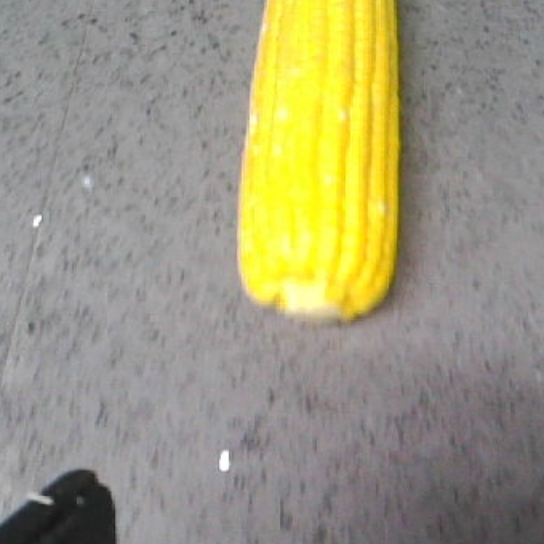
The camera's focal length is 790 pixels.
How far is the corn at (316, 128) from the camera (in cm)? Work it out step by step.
Real size ≈ 4.8 cm
Endpoints: (249, 127), (398, 131)
Apparent size = √((398 − 249)² + (131 − 127)²) = 149 px
Depth = focal length × real size / apparent size = 790 × 4.8 / 149 = 25.4 cm
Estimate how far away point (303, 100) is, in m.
0.25
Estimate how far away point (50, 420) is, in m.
0.26
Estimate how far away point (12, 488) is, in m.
0.25
